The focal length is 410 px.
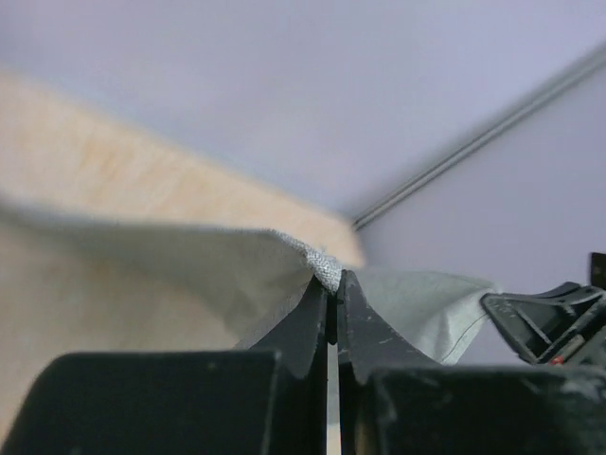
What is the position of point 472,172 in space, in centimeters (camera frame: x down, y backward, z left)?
(-13.7, -99.6, -42.8)

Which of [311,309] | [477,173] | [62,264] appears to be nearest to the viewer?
[311,309]

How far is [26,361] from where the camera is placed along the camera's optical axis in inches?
17.29

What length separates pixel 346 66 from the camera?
2.474 feet

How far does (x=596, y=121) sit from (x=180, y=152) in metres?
0.86

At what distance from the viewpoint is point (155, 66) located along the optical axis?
67.7cm

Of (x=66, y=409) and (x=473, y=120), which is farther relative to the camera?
(x=473, y=120)

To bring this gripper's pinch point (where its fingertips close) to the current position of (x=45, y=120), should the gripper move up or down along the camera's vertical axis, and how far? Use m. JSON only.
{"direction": "up", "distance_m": 0.174}

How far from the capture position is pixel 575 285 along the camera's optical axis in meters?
0.42

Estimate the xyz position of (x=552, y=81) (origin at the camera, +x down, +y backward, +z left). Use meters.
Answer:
(-0.335, -0.892, -0.575)

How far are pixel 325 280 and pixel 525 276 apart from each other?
873mm

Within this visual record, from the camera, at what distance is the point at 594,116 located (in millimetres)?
827

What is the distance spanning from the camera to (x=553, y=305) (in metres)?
0.39

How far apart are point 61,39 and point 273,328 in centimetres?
68.7

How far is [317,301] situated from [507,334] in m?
0.36

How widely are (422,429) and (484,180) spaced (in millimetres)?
1045

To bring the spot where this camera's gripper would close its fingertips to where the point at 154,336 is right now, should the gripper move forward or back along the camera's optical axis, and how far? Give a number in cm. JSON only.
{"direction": "forward", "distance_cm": 40.3}

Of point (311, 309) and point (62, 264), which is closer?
point (311, 309)

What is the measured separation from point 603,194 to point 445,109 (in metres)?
0.37

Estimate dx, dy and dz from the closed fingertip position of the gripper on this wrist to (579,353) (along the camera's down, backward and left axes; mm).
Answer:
(104, -228, -259)

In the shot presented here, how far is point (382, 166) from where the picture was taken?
101.6 centimetres

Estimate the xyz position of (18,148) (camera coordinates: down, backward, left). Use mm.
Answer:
(-104, -565, 373)

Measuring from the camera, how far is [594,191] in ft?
2.60

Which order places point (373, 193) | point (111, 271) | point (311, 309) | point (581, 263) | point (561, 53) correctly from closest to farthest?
point (311, 309)
point (111, 271)
point (581, 263)
point (561, 53)
point (373, 193)

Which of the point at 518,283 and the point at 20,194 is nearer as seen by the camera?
the point at 20,194

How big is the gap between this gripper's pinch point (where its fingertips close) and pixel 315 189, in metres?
0.89

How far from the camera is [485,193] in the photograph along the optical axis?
3.153 feet
